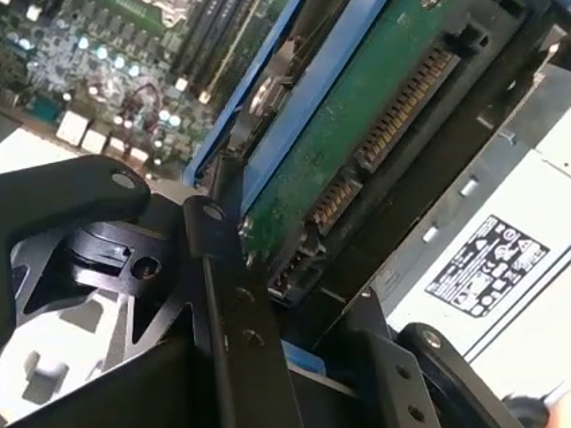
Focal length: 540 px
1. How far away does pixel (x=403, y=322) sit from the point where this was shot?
~0.361 m
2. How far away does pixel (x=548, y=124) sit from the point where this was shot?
~0.311 m
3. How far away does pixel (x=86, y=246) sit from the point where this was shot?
~0.103 m
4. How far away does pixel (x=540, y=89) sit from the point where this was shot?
~0.330 m
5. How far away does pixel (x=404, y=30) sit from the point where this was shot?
~0.108 m
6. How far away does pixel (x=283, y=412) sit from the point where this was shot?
~0.074 m
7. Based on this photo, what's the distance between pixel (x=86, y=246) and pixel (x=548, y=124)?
~0.286 m
